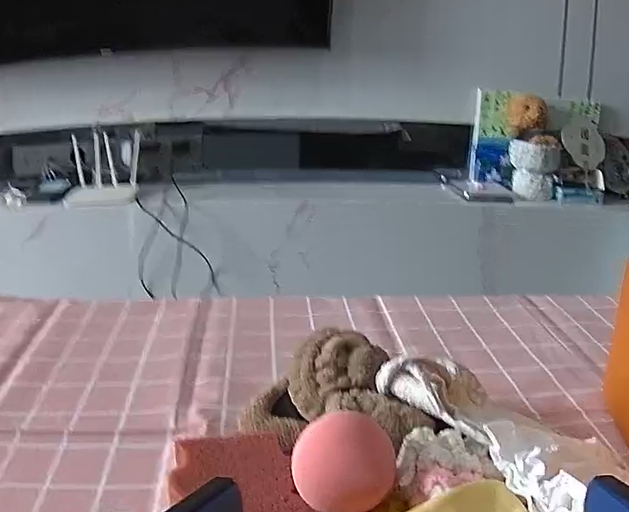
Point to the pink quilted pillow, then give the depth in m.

I'd need a view that shows the pink quilted pillow, and this one doesn't.

Where in the image do you see a pink ball, and how far from the camera (in m)?

(340, 461), 0.30 m

